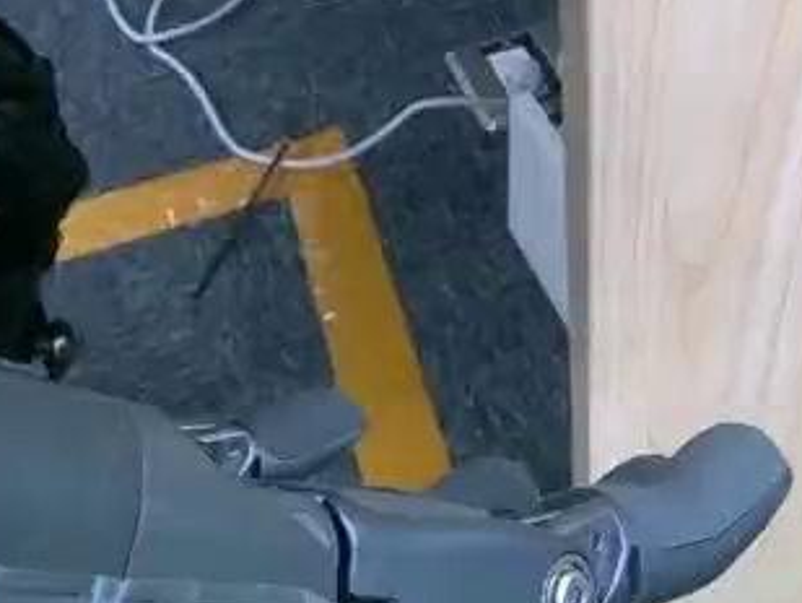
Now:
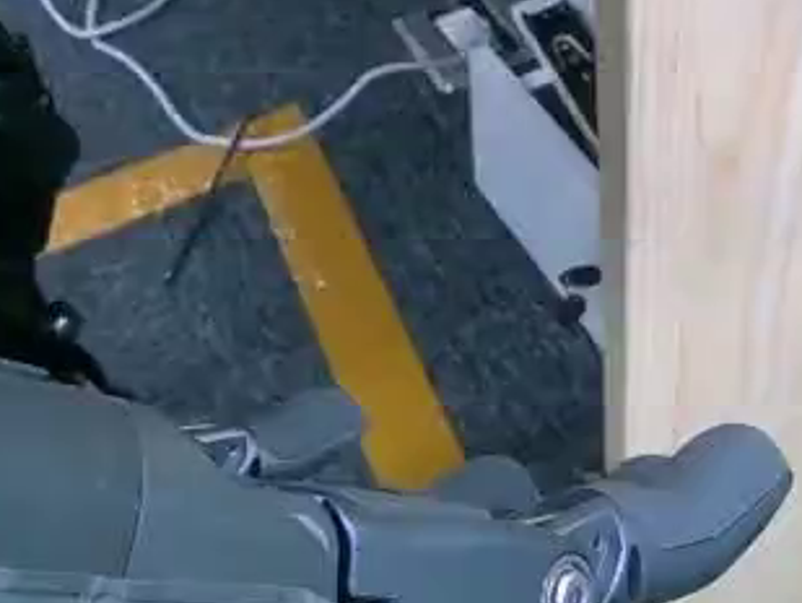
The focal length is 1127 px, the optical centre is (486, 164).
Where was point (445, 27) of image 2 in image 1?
[496, 64]
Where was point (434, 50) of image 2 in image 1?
[483, 87]
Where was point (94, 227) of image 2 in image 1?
[126, 234]
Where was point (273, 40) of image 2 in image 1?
[325, 61]
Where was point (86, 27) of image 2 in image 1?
[145, 32]
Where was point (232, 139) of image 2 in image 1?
[273, 157]
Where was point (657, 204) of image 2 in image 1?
[622, 314]
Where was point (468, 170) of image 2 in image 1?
[502, 213]
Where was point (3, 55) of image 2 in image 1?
[22, 77]
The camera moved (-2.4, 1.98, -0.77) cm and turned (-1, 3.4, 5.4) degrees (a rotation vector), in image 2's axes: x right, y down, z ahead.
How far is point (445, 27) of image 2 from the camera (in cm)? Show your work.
Same point in image 1: (496, 64)
Lens distortion: small
Corrected for the turn = (496, 64) rotated by (1, -3.4, -5.4) degrees = (419, 47)
Shift in x = 419 - 445 = -26 px
Pixels from centre = 419 - 486 = -67 px
Depth = (focal length × move right - pixels from centre × move ahead) / shift = (1127 × (-2.4) - (-67) × (-0.77)) / (-26) = (-2704.8 - 51.59) / (-26) = -2756.39 / (-26) = 106.0 cm
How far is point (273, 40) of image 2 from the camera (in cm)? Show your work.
Same point in image 1: (325, 61)
Lens distortion: small
Corrected for the turn = (325, 61) rotated by (1, -3.4, -5.4) degrees = (246, 59)
Shift in x = 246 - 273 = -27 px
Pixels from centre = 246 - 486 = -240 px
Depth = (focal length × move right - pixels from centre × move ahead) / shift = (1127 × (-2.4) - (-240) × (-0.77)) / (-27) = (-2704.8 - 184.8) / (-27) = -2889.6 / (-27) = 107.0 cm
